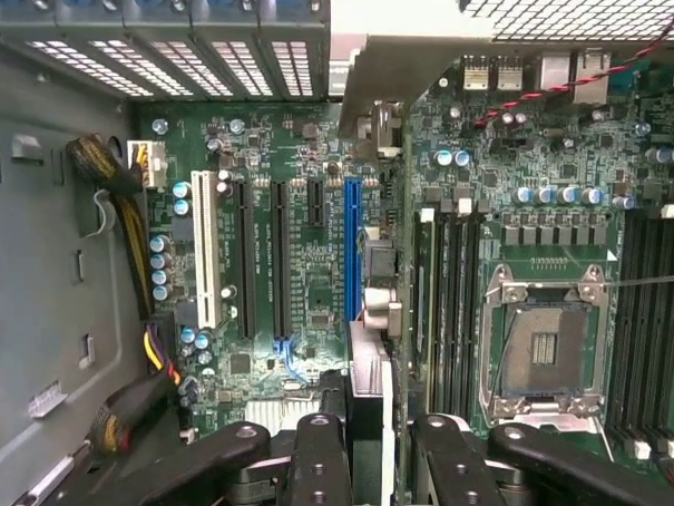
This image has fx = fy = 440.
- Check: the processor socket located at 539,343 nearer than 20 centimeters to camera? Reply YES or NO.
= NO
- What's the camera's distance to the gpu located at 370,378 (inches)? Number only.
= 4.7
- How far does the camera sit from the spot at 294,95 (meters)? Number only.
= 0.229
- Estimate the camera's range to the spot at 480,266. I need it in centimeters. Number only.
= 25.5
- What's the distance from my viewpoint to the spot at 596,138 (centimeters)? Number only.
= 24.7
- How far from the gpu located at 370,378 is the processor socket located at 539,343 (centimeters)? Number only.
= 18.2
